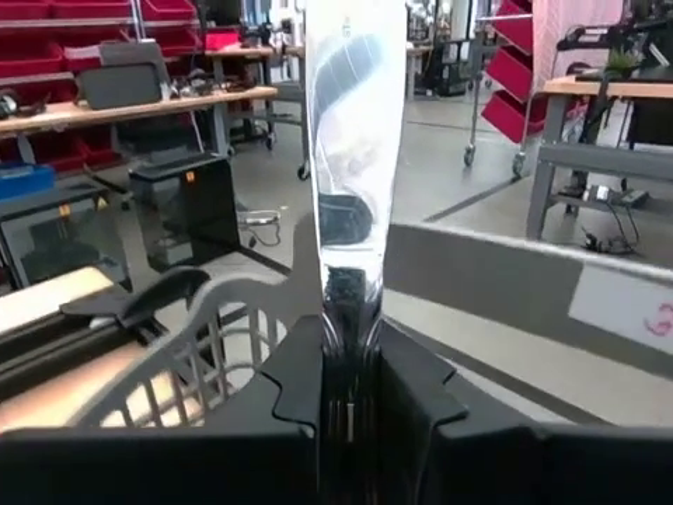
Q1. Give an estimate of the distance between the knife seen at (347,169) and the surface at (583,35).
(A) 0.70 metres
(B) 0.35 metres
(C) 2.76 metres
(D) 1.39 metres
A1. (C) 2.76 metres

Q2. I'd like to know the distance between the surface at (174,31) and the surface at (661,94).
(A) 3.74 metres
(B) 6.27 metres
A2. (A) 3.74 metres

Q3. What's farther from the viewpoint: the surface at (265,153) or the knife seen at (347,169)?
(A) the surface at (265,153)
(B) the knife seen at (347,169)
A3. (A) the surface at (265,153)

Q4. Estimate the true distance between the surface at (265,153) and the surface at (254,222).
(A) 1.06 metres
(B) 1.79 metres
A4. (B) 1.79 metres

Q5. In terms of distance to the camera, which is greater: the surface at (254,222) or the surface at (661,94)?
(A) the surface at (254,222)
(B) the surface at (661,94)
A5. (A) the surface at (254,222)

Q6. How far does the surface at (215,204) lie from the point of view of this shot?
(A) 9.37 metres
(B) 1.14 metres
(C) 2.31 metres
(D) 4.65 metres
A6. (C) 2.31 metres

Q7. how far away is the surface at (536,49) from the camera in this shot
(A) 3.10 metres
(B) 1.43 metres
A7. (A) 3.10 metres

